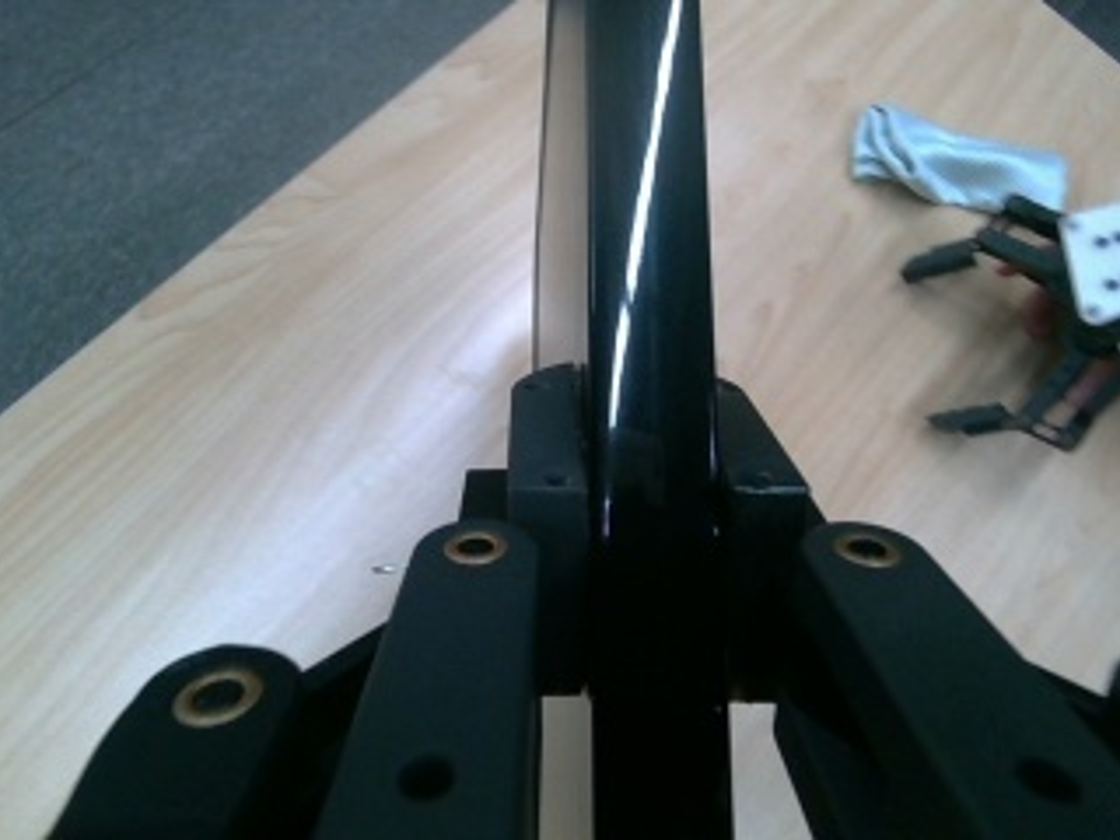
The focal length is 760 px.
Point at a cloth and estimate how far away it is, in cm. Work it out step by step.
Location: (950, 155)
Edges: (852, 137), (1064, 198)
Size in pixels = √((1064 - 852)² + (198 - 137)²) = 221 px
True size ≈ 13.7 cm
Depth = focal length · true size / size in pixels = 760 · 13.7 / 221 = 47.1 cm
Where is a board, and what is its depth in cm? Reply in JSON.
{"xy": [645, 211], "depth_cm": 8.9}
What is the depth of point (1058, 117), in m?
0.51
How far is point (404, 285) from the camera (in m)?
0.43
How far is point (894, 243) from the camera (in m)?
0.47
